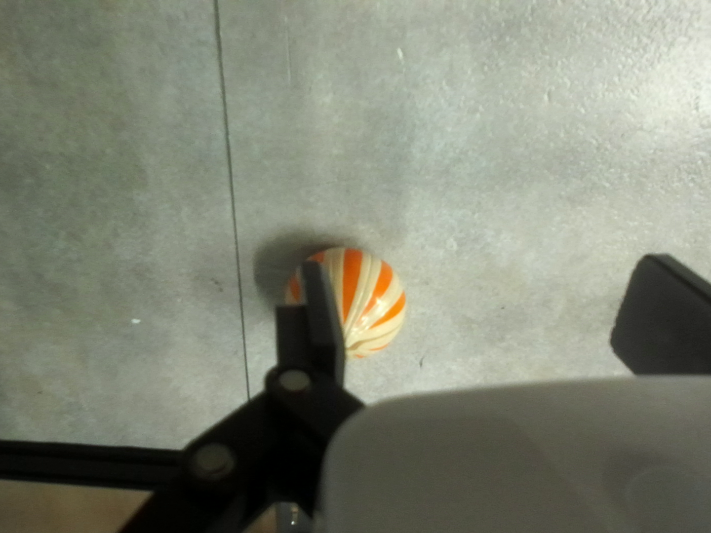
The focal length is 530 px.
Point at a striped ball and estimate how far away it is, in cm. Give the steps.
Location: (366, 285)
Endpoints: (346, 248), (384, 346)
Apparent size = sqrt((384 - 346)^2 + (346 - 248)^2) = 105 px
Real size: about 4.7 cm
Distance from the camera = focal length * real size / apparent size = 530 * 4.7 / 105 = 23.7 cm
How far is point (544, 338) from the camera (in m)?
0.269
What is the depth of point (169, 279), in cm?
26.7
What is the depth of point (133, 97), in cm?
21.7
